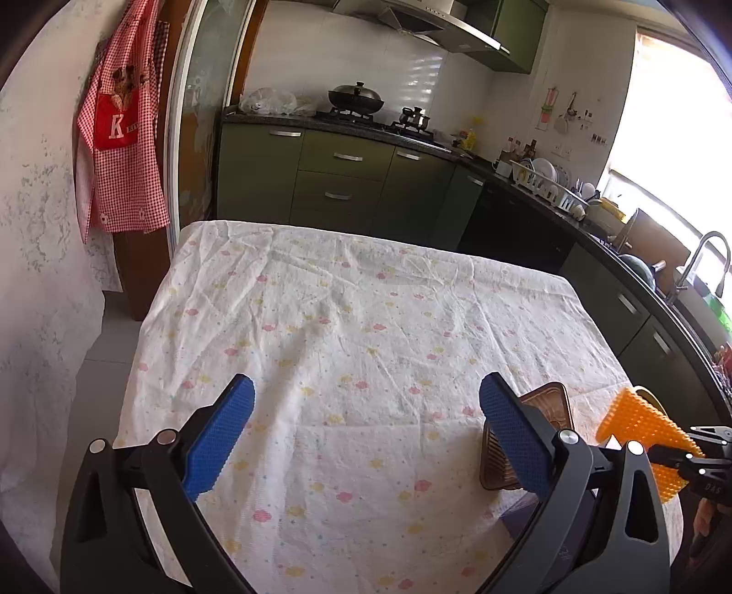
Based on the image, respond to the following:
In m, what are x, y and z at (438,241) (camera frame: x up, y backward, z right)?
(0.362, -1.652, 0.455)

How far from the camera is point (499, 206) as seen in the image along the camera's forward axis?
1171mm

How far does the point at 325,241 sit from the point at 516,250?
1078 mm

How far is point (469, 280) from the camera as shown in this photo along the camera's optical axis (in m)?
0.352

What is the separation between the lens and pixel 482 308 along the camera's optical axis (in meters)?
0.325

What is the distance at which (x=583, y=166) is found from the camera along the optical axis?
1.115m

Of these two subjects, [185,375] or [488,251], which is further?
[488,251]

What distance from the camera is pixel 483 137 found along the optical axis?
1.726 metres

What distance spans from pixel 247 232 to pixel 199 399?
0.629 feet

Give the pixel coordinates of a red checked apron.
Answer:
[119,137]

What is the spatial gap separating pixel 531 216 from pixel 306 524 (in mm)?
1247

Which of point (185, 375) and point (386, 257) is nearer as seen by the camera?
point (185, 375)

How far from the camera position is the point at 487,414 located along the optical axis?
99mm

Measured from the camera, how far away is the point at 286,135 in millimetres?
1132

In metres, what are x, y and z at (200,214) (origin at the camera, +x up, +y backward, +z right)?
(0.378, -1.037, -0.707)

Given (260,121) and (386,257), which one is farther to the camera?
(260,121)

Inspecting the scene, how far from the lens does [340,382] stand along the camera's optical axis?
0.653 feet

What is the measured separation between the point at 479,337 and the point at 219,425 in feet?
0.862
